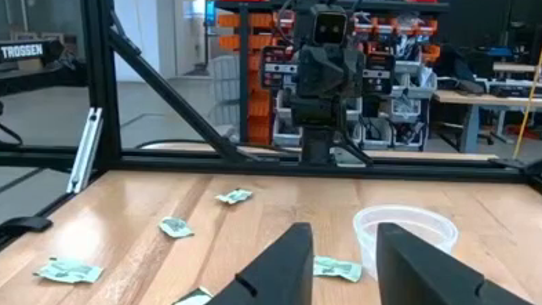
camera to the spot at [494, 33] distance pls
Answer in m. About 4.203 m.
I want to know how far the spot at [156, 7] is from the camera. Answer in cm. About 517.1 cm.
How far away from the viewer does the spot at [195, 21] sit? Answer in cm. About 521.8 cm.
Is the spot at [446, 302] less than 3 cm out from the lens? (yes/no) No.
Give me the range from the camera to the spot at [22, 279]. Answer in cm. About 45.1 cm.
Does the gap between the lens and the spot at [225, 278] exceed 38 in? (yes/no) No.
